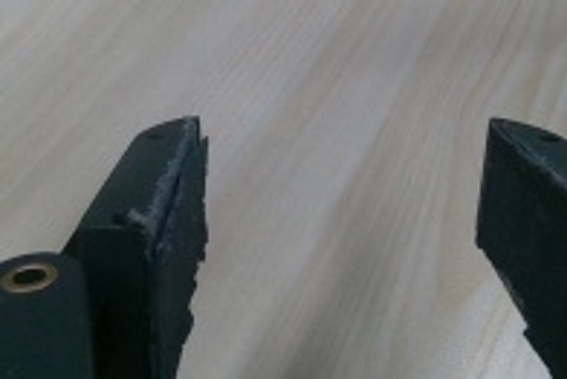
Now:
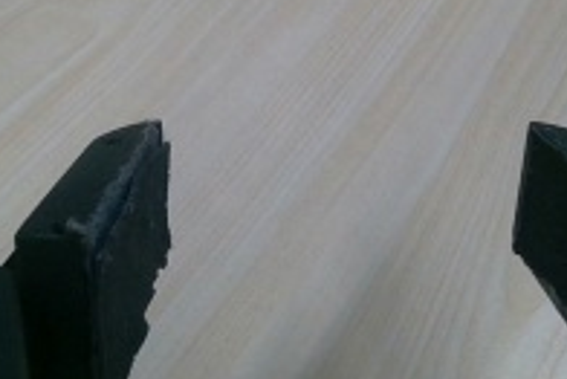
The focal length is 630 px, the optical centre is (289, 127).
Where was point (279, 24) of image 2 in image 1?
[198, 8]
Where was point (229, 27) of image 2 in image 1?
[146, 13]
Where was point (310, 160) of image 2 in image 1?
[233, 151]
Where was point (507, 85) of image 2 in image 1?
[437, 62]
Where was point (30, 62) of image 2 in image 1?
out of view
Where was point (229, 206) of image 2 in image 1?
hidden
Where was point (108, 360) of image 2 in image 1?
on the gripper
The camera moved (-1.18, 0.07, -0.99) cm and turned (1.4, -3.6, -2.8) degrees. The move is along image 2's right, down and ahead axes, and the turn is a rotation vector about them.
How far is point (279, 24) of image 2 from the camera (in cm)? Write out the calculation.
Same point in image 1: (198, 8)
Lens distortion: small
Without the rotation = (198, 8) rotated by (-1.4, 3.6, 2.8) degrees = (244, 21)
Parallax in x = 244 - 279 = -35 px
Pixels from centre = 244 - 289 = -45 px
Depth = (focal length · move right - pixels from centre · move ahead) / parallax = (630 · (-1.18) - (-45) · (-0.99)) / (-35) = (-743.4 - 44.55) / (-35) = -787.95 / (-35) = 22.5 cm
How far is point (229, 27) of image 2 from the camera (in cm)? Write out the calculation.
Same point in image 1: (146, 13)
Lens distortion: small
Without the rotation = (146, 13) rotated by (-1.4, 3.6, 2.8) degrees = (193, 24)
Parallax in x = 193 - 229 = -36 px
Pixels from centre = 193 - 289 = -96 px
Depth = (focal length · move right - pixels from centre · move ahead) / parallax = (630 · (-1.18) - (-96) · (-0.99)) / (-36) = (-743.4 - 95.04) / (-36) = -838.44 / (-36) = 23.3 cm
